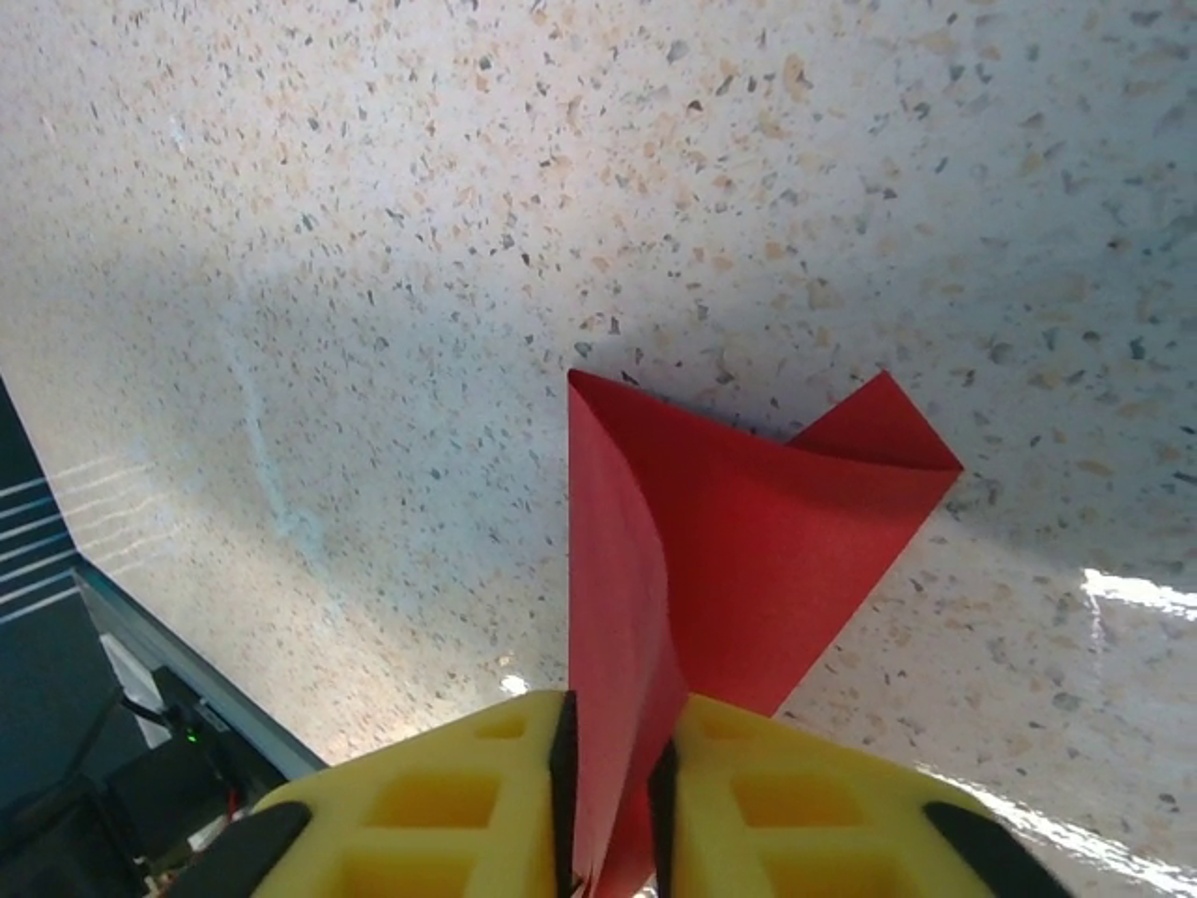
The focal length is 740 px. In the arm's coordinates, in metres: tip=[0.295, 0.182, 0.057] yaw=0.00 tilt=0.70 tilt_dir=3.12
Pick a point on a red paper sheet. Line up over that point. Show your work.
Red paper sheet: pixel (730, 547)
Where the gripper would land: (779, 573)
Offset right in the image ~ -0.008 m
Offset up in the image ~ 0.002 m
Image right, in the arm's axes = (cos(yaw), sin(yaw)) = (cos(0.00), sin(0.00)) = (1.000, 0.000)
Image up, in the arm's axes = (-sin(yaw), cos(yaw)) = (0.000, 1.000)
Move = offset right * image right + offset up * image up = -0.008 * (1.000, 0.000) + 0.002 * (0.000, 1.000) = (-0.008, 0.002) m
New position = tip + move = (0.295, 0.182) + (-0.008, 0.002) = (0.287, 0.184) m
Distance to move = sqrt((-0.008)**2 + 0.002**2) = 0.008 m
Lined up before the move (within 0.02 m)? 0.008 < 0.02, so yes
